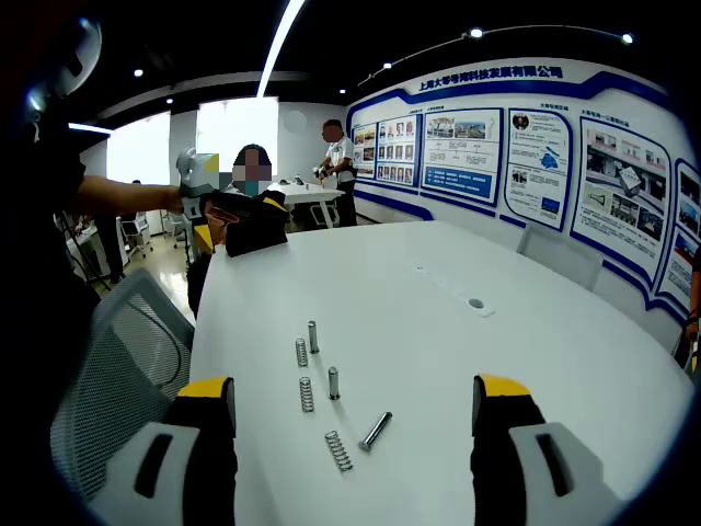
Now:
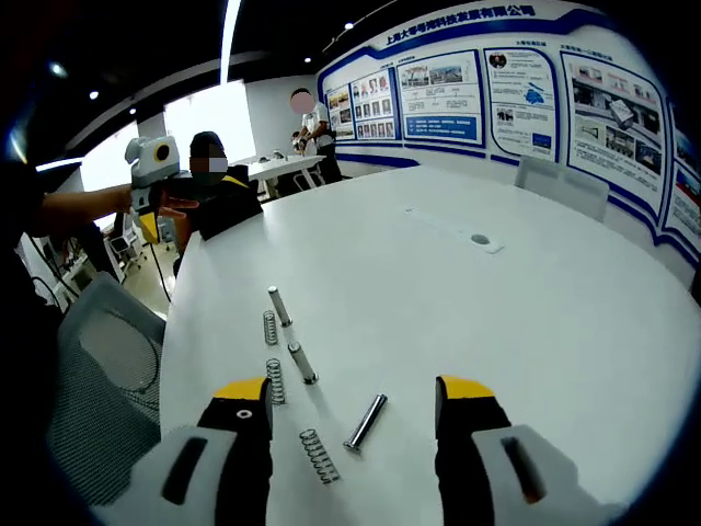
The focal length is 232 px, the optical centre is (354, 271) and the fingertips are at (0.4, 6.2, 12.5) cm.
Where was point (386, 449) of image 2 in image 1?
[389, 450]
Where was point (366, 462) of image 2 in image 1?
[375, 458]
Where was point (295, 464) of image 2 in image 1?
[318, 456]
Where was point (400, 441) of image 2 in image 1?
[399, 445]
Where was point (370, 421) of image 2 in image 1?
[379, 429]
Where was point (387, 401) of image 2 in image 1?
[391, 417]
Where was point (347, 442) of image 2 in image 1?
[361, 442]
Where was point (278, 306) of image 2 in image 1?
[312, 336]
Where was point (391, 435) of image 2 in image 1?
[393, 441]
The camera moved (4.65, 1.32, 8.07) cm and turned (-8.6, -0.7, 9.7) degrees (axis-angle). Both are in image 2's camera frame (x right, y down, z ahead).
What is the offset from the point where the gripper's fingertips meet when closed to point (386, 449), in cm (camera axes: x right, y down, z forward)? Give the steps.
Same point in image 1: (389, 450)
Lens distortion: too large to triangulate
Depth ~ 14.9 cm
Right of the camera ~ 2.6 cm
Down from the camera ~ 14.9 cm
Offset = (right, down, depth) - fingertips = (2.6, 14.9, 14.9) - (0.4, 6.2, 12.5) = (2.2, 8.7, 2.4) cm
Is that point where the fingertips would close? no
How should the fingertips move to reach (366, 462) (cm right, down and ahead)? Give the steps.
Same point in image 1: (375, 458)
Lens distortion: too large to triangulate
Depth ~ 14.0 cm
Right of the camera ~ 1.0 cm
Down from the camera ~ 15.6 cm
Offset = (right, down, depth) - fingertips = (1.0, 15.6, 14.0) - (0.4, 6.2, 12.5) = (0.6, 9.4, 1.5) cm
Is that point where the fingertips would close? no
